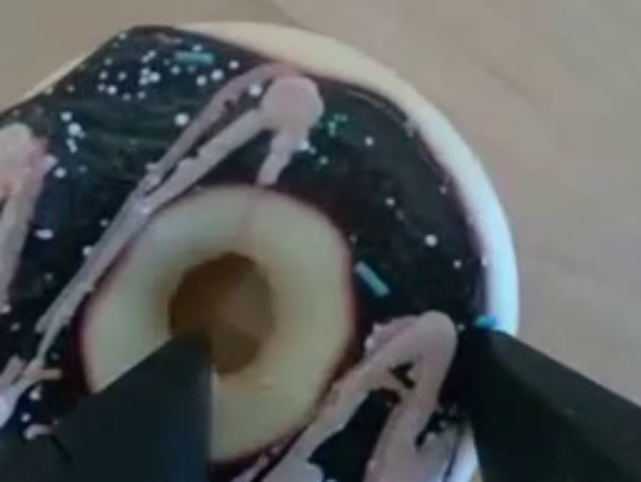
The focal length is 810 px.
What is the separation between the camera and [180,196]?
0.101 metres

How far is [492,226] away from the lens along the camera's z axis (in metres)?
0.110

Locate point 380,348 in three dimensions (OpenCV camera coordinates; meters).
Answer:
(0.007, 0.013, 0.101)

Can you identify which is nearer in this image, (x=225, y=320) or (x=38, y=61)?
(x=225, y=320)

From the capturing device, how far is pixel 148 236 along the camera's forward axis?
101 millimetres

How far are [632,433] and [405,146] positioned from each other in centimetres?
4.3

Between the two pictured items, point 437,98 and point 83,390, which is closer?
point 83,390

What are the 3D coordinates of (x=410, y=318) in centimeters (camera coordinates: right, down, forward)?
(1.1, 1.0, 10.1)

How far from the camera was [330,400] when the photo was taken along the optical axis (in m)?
0.101

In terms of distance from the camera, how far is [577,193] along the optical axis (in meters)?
0.131

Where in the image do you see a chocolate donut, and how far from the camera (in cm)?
(203, 270), 10.6 cm

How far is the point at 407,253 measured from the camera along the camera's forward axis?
0.101 m

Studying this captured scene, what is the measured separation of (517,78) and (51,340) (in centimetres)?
8.2

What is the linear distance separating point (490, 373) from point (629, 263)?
0.043 metres

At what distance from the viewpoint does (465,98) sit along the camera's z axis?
0.133 metres

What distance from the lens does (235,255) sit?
10.5 centimetres

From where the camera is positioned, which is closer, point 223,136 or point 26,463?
point 26,463

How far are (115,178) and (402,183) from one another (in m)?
0.036
